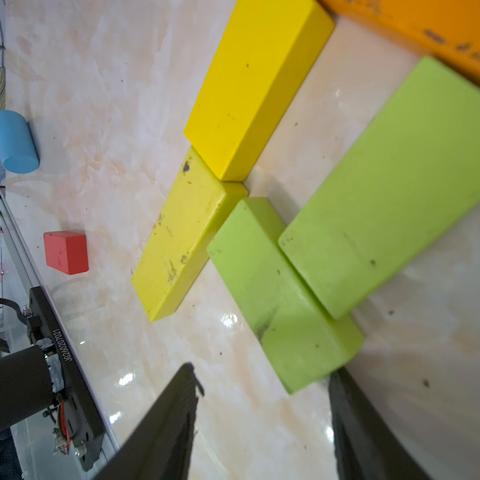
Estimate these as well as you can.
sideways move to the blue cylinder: Left by 9.9 inches.
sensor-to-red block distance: 8.6 inches.
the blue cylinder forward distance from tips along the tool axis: 8.2 inches.
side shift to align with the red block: Left by 6.6 inches.
